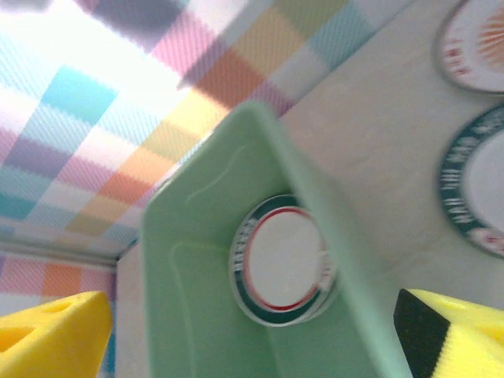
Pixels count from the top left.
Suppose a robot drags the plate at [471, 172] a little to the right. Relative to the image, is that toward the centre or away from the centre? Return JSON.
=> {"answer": "away from the centre"}
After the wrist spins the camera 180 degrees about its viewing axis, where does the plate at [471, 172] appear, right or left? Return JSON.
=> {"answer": "left"}
